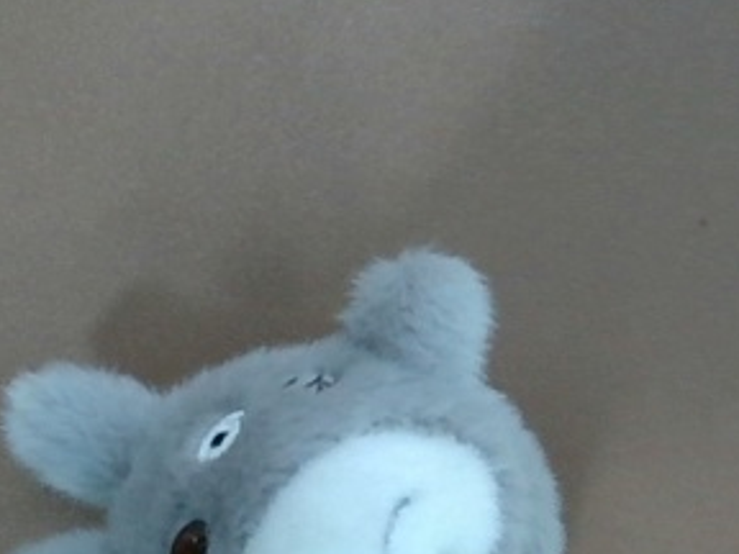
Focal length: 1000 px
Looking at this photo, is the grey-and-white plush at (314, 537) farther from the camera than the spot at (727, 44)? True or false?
False.
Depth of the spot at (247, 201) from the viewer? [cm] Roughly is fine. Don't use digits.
Twenty centimetres.
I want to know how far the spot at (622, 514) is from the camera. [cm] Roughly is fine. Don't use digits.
Twenty centimetres.
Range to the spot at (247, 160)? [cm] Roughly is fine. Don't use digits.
Nineteen centimetres.
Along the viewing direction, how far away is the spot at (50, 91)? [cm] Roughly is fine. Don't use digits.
Nineteen centimetres.
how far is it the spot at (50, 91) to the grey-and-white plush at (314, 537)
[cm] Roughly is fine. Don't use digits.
Eleven centimetres.
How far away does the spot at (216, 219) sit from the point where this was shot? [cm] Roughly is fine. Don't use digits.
Twenty centimetres.
